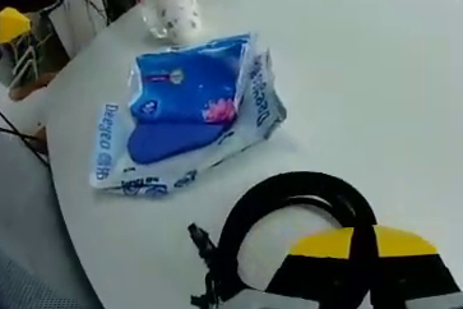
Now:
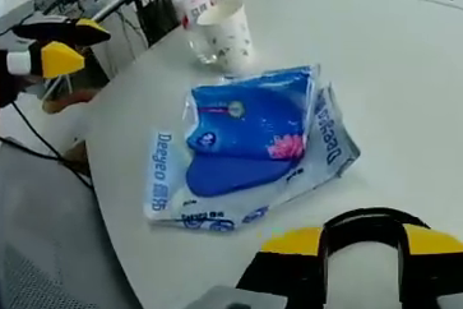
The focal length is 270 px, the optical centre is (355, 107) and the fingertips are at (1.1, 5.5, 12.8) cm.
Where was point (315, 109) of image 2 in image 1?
[251, 73]
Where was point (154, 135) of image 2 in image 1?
[102, 107]
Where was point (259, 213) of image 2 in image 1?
[190, 177]
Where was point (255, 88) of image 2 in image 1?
[195, 55]
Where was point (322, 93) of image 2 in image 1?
[259, 59]
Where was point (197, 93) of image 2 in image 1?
[141, 61]
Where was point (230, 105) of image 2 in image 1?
[171, 72]
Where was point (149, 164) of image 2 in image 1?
[96, 134]
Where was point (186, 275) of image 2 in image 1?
[125, 244]
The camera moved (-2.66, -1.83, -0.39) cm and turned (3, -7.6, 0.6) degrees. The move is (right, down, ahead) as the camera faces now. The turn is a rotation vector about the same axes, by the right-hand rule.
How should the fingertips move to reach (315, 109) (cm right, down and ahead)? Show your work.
Same point in image 1: (251, 73)
Lens distortion: too large to triangulate
Estimated depth ~ 25.2 cm
Right of the camera = (x - centre x) * depth / focal length = (315 - 355) * 25.2 / 270 = -3.7 cm
Down from the camera = (y - centre y) * depth / focal length = (109 - 107) * 25.2 / 270 = 0.2 cm
Offset = (right, down, depth) - fingertips = (-3.7, 0.2, 25.2) - (1.1, 5.5, 12.8) = (-4.8, -5.3, 12.4) cm
Between the fingers? no
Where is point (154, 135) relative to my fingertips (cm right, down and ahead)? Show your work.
Same point in image 1: (102, 107)
Lens distortion: too large to triangulate
Estimated depth ~ 22.8 cm
Right of the camera ~ -21.3 cm
Down from the camera ~ 3.0 cm
Offset = (right, down, depth) - fingertips = (-21.3, 3.0, 22.8) - (1.1, 5.5, 12.8) = (-22.4, -2.5, 10.0) cm
Between the fingers? no
